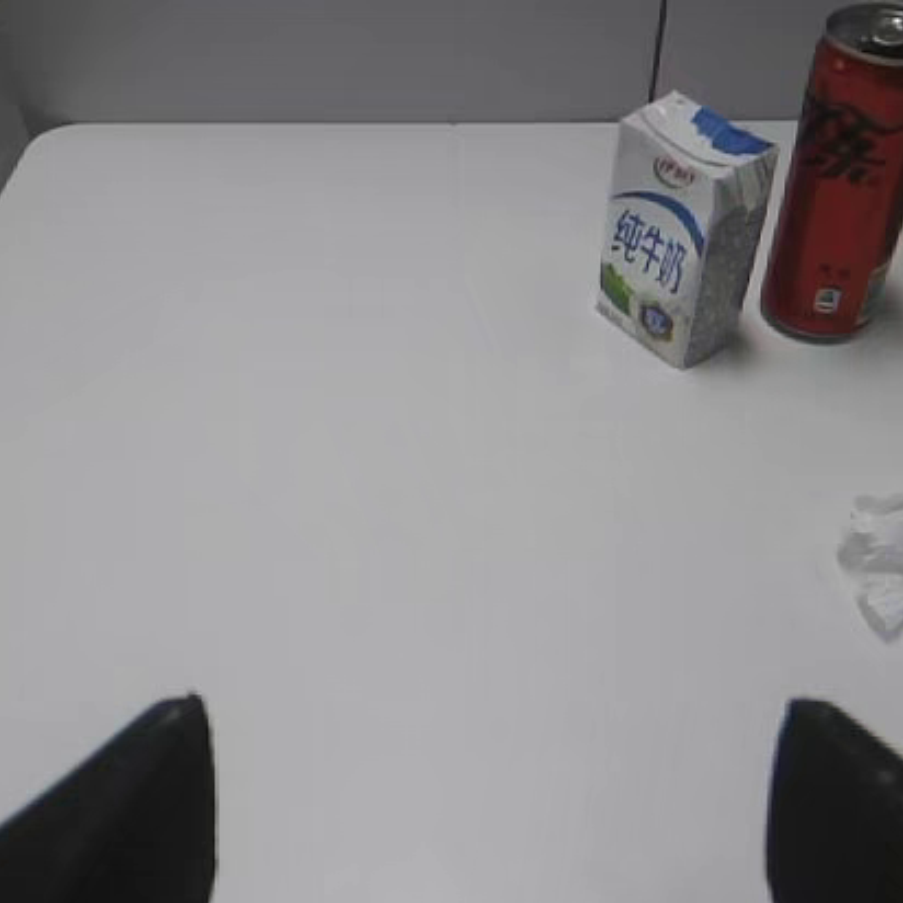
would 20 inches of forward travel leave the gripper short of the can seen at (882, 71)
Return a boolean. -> False
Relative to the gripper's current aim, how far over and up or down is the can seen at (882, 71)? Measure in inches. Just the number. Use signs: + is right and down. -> 6.3, -3.1
